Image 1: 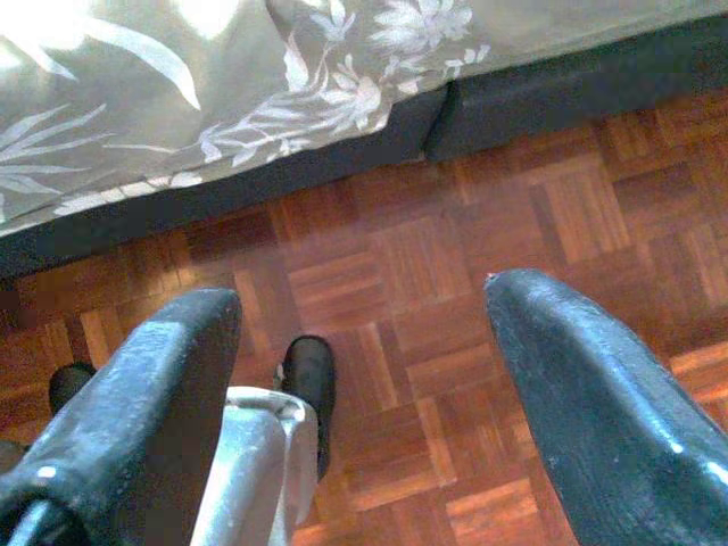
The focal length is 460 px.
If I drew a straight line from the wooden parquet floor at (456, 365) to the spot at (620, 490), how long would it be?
644 mm
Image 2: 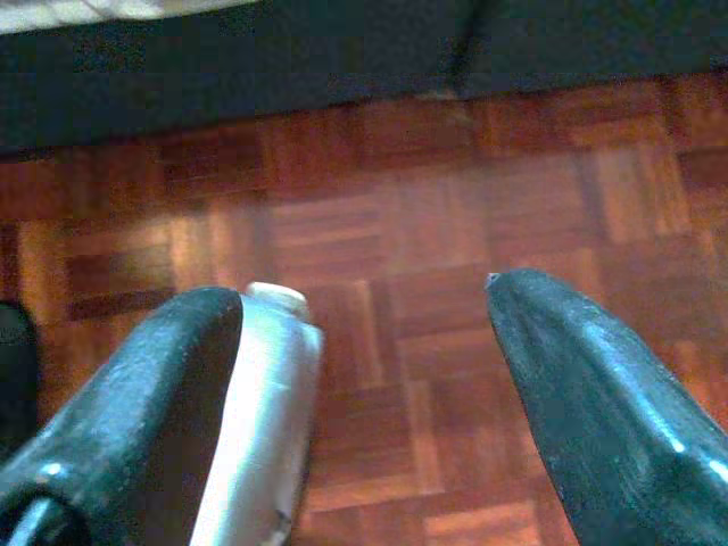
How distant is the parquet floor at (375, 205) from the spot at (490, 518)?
407 mm
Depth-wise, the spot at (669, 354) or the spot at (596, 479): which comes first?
the spot at (596, 479)
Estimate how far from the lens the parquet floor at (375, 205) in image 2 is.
576 mm
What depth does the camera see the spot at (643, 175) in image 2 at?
594 mm
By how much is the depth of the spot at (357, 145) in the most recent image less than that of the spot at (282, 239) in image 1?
95 mm
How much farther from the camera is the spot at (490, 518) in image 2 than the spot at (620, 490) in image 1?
487 mm
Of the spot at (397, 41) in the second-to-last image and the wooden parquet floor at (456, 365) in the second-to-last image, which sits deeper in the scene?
the wooden parquet floor at (456, 365) in the second-to-last image
